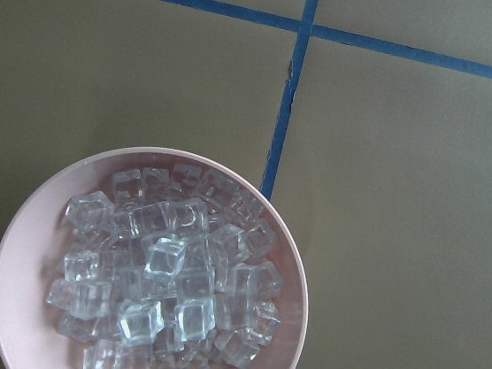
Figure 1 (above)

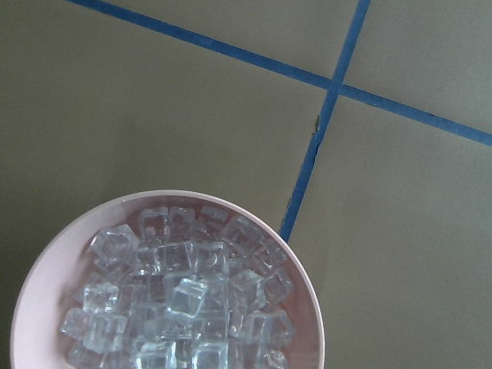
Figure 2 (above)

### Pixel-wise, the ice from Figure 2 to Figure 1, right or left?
right

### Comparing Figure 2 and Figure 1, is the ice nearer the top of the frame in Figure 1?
no

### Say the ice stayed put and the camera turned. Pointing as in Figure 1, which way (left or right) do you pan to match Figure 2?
right

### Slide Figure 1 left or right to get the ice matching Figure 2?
left

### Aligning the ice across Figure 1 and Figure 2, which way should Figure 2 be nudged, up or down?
down

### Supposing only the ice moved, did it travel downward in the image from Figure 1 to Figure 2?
no

